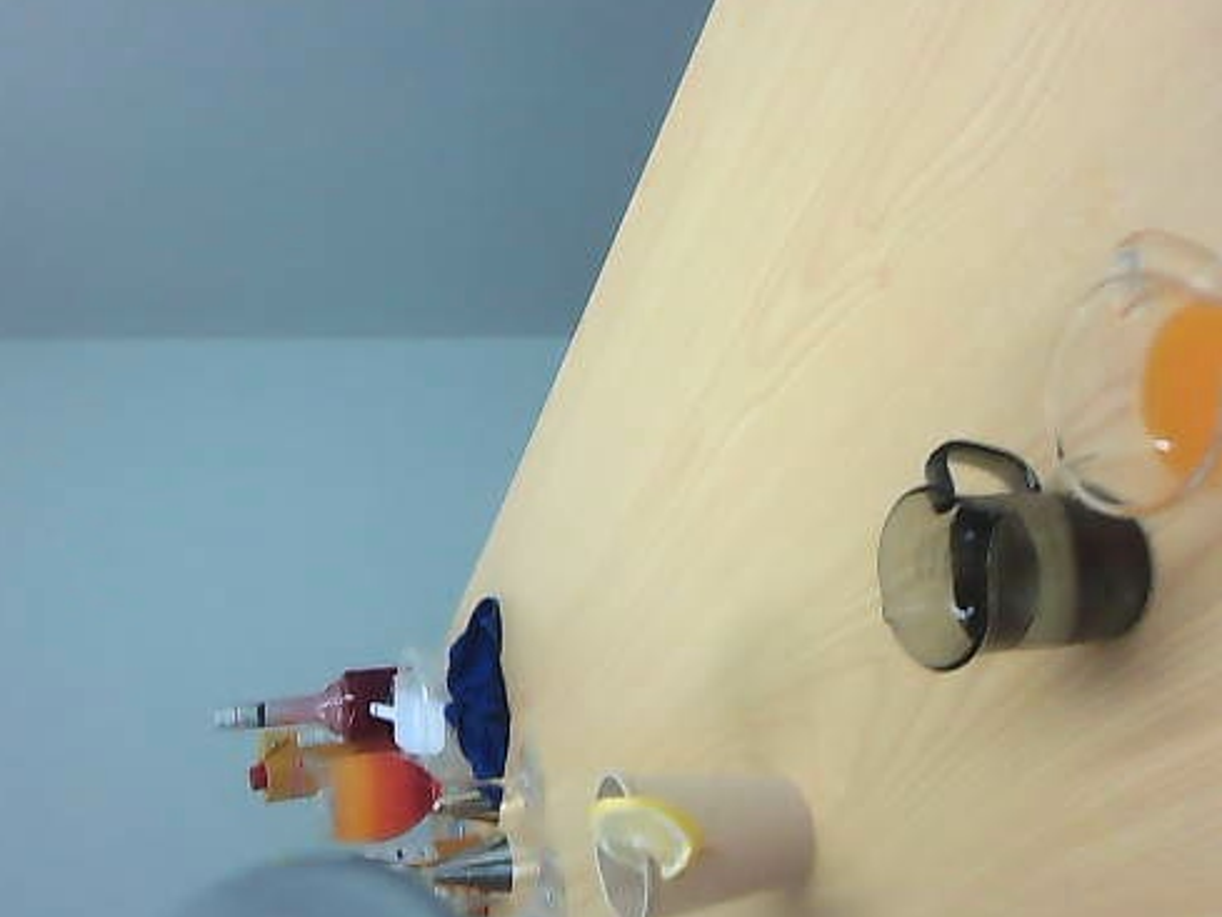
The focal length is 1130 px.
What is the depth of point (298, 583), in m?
2.55
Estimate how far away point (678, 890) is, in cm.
53.6
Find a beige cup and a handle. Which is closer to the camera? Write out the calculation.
Beige cup: pixel (758, 833), depth ≈ 55.3 cm
Handle: pixel (1000, 463), depth ≈ 38.7 cm
Depths: 38.7 < 55.3
Closer to the camera: handle
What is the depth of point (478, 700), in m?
1.17
